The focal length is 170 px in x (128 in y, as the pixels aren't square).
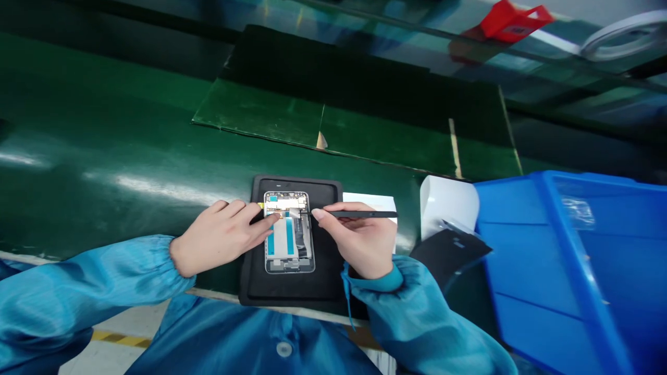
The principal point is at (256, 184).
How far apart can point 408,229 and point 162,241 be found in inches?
16.28

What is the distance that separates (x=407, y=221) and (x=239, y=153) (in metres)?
0.362

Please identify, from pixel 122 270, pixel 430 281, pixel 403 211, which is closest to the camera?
pixel 122 270

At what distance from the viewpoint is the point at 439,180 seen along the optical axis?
0.321m

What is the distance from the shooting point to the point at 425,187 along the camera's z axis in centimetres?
32.1

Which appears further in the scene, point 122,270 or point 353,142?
point 353,142

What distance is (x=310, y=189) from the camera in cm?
29.2

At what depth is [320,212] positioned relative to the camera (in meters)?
0.223

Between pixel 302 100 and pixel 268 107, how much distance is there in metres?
0.081

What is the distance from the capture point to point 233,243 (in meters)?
0.193

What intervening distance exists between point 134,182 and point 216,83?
0.307m

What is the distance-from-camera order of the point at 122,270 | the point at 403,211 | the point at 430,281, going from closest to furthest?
1. the point at 122,270
2. the point at 430,281
3. the point at 403,211

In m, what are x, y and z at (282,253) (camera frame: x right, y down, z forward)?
(0.041, 0.142, 0.256)

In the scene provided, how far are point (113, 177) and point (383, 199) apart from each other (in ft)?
1.567

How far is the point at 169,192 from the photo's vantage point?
279 millimetres

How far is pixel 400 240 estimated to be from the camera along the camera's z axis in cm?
30.2

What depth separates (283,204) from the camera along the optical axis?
0.898 feet

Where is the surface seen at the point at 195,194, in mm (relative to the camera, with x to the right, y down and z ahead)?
(-102, 25, 281)

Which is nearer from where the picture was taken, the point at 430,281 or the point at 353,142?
the point at 430,281

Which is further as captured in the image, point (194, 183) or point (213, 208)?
point (194, 183)

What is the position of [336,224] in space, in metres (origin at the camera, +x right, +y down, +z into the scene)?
(0.101, 0.068, 0.208)

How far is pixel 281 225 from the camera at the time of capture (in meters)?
0.268

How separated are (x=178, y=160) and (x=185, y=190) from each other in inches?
2.92
